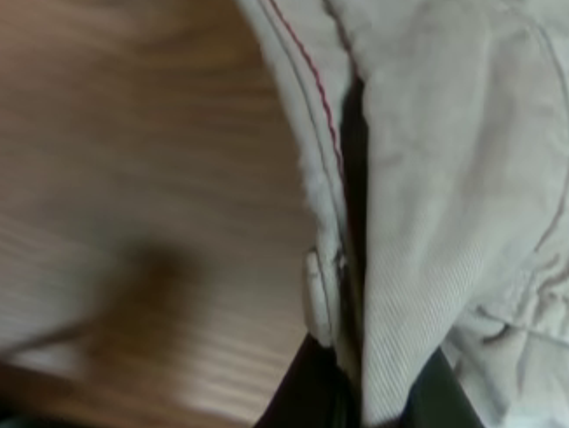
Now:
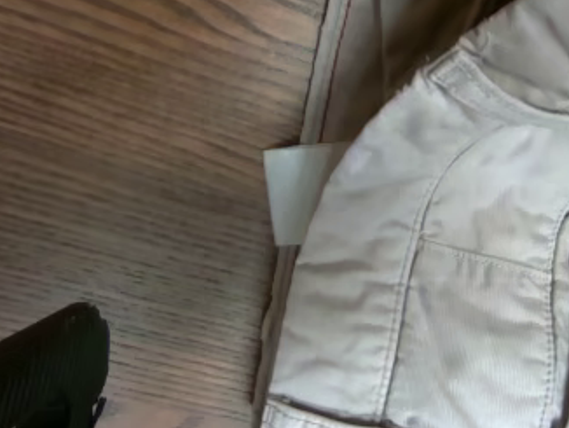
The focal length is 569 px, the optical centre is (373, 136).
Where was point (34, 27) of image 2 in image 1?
out of view
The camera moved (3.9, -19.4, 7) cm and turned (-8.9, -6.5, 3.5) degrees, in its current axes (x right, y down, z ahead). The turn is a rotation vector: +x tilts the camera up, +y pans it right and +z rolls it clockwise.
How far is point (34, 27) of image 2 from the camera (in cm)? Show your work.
Same point in image 1: out of view, so can't triangulate
Depth ≈ 18.2 cm
